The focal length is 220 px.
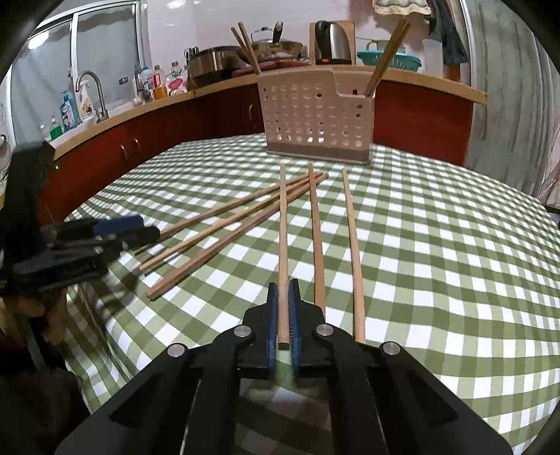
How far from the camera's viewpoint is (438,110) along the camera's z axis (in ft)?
1.346

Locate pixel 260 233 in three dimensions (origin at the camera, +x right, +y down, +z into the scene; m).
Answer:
(-0.019, -0.002, 0.190)

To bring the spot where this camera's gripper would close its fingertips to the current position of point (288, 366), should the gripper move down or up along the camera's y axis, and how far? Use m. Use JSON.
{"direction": "down", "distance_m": 0.034}

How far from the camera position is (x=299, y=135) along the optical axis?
31.2 centimetres

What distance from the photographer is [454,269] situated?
0.430 feet

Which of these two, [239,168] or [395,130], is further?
[395,130]

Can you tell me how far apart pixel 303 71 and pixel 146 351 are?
35.5 cm

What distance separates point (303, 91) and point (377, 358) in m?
0.320

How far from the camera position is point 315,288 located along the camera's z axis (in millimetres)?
136

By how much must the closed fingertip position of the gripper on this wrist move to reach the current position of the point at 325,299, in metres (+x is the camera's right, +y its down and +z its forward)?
(0.027, 0.004, 0.001)

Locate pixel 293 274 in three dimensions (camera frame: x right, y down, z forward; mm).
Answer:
(8, 27, 150)

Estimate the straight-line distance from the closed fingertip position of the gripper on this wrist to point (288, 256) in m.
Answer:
0.041

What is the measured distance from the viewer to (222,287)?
148 mm

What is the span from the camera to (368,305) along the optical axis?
0.123 m

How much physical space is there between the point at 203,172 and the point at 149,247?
0.602 feet

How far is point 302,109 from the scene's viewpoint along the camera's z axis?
28.0 centimetres

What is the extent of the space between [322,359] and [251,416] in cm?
5.7

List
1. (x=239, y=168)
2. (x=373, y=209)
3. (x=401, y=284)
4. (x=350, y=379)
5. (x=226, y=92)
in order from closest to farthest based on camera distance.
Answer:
1. (x=350, y=379)
2. (x=401, y=284)
3. (x=373, y=209)
4. (x=239, y=168)
5. (x=226, y=92)

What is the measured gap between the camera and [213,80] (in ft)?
2.710

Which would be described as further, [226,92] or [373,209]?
[226,92]

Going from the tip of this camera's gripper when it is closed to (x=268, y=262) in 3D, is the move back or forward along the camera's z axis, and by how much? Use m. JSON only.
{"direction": "forward", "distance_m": 0.032}

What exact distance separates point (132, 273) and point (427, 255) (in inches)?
10.32

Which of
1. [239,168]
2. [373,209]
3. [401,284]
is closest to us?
[401,284]

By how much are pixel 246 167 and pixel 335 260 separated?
0.750 feet

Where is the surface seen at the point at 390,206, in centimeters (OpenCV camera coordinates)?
(11.6, -3.1, 20.6)

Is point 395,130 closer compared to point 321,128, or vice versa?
point 321,128

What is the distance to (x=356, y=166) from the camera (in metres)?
0.293
